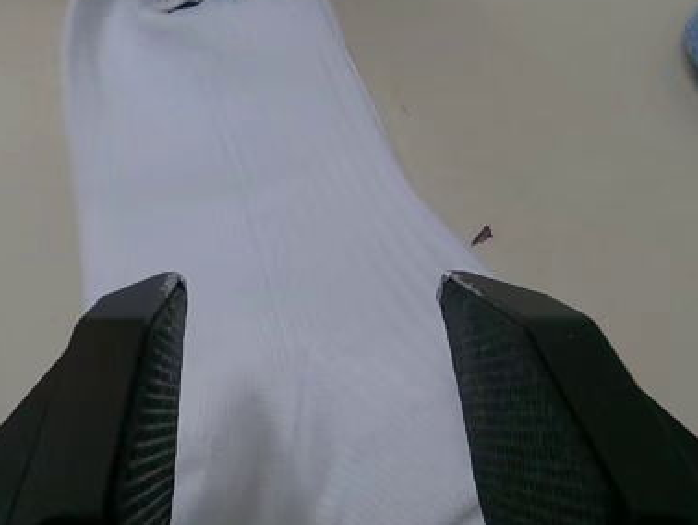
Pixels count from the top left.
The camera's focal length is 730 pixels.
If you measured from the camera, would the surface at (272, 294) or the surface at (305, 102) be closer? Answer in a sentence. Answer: In this photo, of the surface at (272, 294) and the surface at (305, 102), the one closer to the camera is the surface at (272, 294).
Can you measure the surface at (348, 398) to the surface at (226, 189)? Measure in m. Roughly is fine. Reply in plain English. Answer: Straight-line distance, the surface at (348, 398) to the surface at (226, 189): 0.07 m.
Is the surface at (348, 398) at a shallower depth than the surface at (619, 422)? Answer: No
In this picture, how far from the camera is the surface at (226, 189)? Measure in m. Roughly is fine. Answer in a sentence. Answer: Seen from the camera, the surface at (226, 189) lies at a depth of 0.19 m.
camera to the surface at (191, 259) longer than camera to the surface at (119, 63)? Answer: No
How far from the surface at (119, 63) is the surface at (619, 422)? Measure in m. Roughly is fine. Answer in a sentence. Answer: The distance from the surface at (619, 422) to the surface at (119, 63) is 0.19 m.
